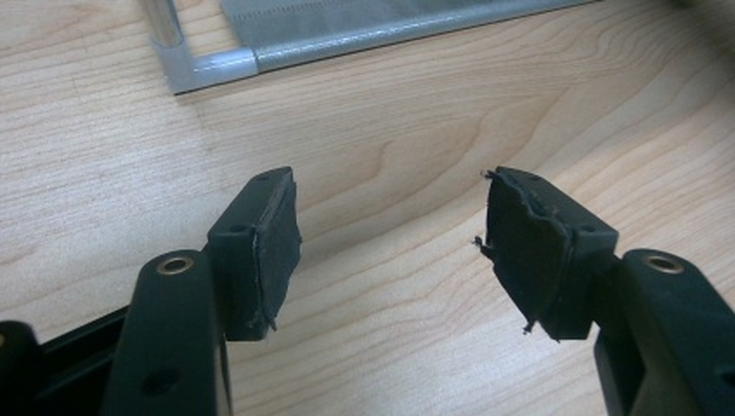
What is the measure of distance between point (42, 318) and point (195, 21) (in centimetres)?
12.8

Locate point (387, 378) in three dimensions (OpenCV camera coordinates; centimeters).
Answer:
(0.8, 6.3, 13.7)

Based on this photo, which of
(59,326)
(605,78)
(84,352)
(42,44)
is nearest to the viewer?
(84,352)

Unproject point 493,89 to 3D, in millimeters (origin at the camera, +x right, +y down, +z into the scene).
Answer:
(64, -59, 187)

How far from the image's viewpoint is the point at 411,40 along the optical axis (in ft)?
0.61

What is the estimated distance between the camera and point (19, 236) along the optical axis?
0.12 metres

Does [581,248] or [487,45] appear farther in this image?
[487,45]

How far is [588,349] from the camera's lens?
157mm

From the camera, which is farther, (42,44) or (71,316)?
(42,44)

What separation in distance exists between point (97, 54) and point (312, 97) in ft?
0.28

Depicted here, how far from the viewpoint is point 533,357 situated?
151 mm

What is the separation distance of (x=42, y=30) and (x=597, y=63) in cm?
26.5

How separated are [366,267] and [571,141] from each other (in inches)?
4.91

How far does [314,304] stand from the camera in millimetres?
139

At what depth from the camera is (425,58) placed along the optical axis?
18.4cm

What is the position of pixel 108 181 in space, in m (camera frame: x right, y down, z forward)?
(-0.094, -0.010, 0.136)

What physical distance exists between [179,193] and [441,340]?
0.375ft

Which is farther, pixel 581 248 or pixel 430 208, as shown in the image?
pixel 430 208

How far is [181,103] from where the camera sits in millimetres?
151

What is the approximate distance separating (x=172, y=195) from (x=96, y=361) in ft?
0.28

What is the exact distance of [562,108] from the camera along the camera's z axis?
19.3 cm

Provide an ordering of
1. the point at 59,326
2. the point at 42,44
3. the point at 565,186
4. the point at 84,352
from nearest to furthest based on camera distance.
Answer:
the point at 84,352 → the point at 59,326 → the point at 42,44 → the point at 565,186

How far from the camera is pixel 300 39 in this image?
0.16 metres
